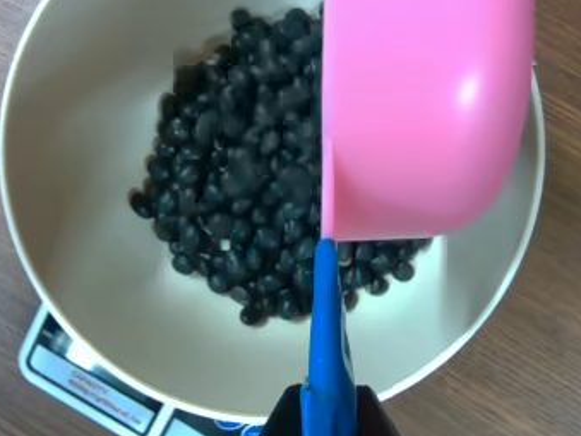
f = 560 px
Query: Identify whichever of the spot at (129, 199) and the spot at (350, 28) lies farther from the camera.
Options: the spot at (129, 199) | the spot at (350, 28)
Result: the spot at (129, 199)
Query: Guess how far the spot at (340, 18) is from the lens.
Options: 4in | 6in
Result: 4in
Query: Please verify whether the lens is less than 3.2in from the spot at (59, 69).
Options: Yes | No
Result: No
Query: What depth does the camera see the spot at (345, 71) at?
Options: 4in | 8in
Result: 4in
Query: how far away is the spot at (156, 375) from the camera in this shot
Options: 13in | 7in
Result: 7in
